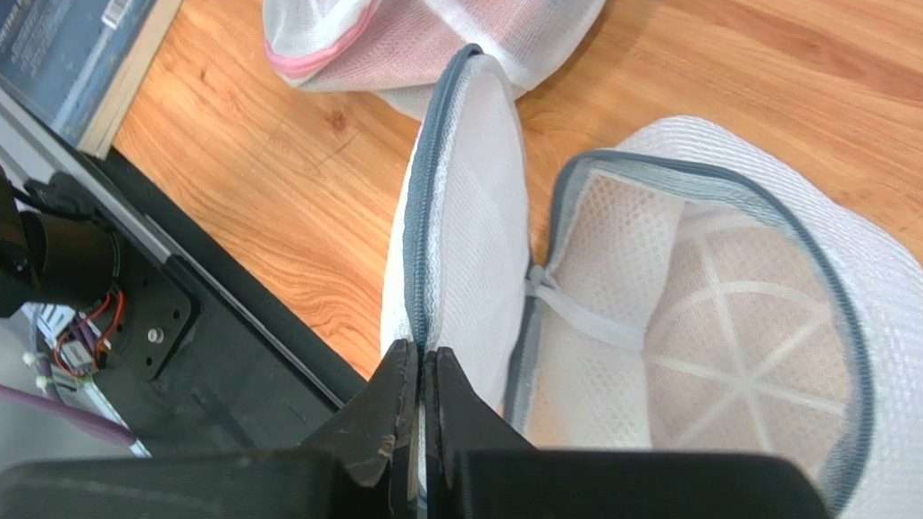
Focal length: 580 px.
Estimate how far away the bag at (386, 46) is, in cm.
28.4
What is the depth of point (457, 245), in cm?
14.5
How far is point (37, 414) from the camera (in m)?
0.451
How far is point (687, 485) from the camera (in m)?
0.033
